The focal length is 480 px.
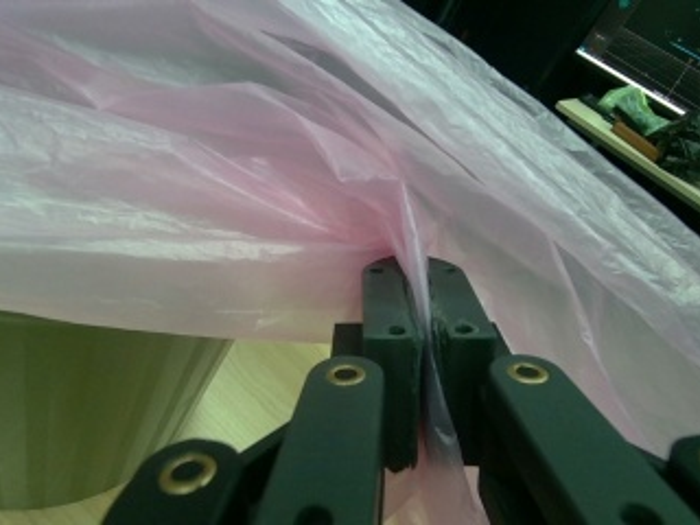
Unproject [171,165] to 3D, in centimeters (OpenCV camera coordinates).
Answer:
(-4.7, -2.6, 12.6)

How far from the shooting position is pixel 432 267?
0.343 feet

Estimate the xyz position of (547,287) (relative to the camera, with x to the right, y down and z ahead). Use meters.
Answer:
(0.060, 0.008, 0.140)

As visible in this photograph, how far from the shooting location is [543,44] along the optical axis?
154.1cm

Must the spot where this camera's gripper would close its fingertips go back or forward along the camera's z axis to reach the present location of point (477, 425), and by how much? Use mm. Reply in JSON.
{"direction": "back", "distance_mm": 35}

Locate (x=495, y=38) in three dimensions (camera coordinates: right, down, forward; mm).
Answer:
(528, -812, 1694)

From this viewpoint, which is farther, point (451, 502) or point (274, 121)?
point (274, 121)

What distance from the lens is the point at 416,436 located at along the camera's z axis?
8.0 centimetres

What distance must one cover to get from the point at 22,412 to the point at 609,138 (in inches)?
57.96

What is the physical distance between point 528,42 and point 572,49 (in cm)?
15.1

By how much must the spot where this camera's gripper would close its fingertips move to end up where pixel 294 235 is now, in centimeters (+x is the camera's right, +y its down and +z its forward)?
(-2.8, -1.6, 1.1)

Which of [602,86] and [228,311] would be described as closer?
[228,311]

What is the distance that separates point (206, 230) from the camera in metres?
0.119

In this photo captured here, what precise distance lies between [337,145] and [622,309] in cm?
9.8

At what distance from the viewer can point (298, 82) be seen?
0.455ft

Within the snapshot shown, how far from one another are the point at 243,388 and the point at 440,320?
29.6 centimetres

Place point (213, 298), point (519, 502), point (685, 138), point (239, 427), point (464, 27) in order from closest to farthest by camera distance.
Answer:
point (519, 502) < point (213, 298) < point (239, 427) < point (685, 138) < point (464, 27)

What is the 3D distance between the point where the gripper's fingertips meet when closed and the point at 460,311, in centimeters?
2.8

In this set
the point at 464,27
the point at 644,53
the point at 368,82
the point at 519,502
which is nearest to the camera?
the point at 519,502

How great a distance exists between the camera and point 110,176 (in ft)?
0.405

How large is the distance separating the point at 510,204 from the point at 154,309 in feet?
0.320

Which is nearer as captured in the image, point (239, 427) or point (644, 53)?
point (239, 427)

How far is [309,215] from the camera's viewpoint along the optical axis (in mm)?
126

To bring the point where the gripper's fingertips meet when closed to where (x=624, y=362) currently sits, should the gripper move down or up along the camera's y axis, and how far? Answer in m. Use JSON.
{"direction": "down", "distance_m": 0.022}

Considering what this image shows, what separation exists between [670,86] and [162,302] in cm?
185.0

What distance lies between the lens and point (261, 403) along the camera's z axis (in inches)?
13.66

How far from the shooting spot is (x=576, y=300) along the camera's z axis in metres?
0.140
